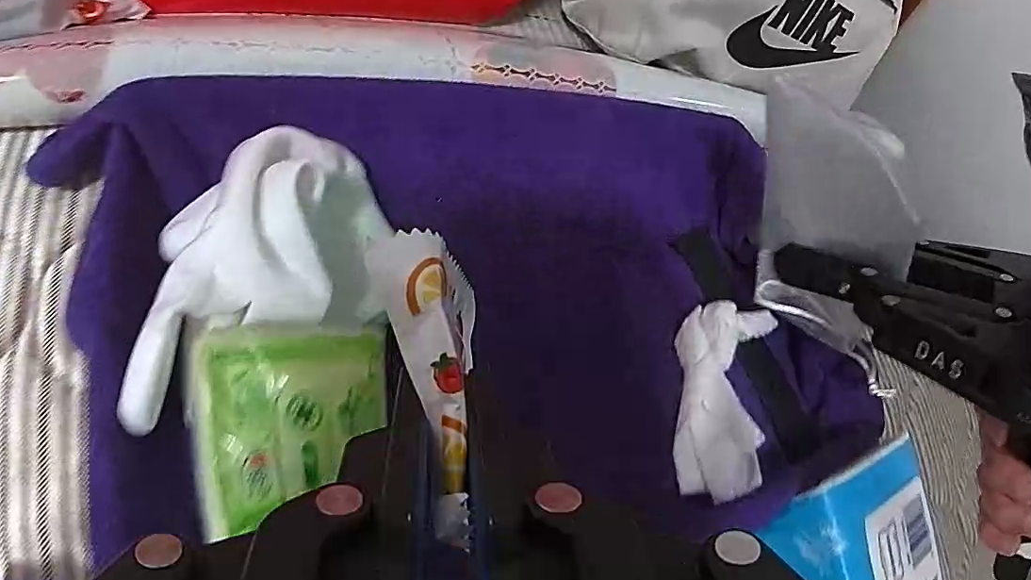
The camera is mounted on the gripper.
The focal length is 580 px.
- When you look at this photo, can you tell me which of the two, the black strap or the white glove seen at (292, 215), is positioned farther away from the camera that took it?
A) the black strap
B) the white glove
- A)
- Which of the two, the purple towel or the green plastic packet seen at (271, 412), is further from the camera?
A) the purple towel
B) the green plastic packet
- A)
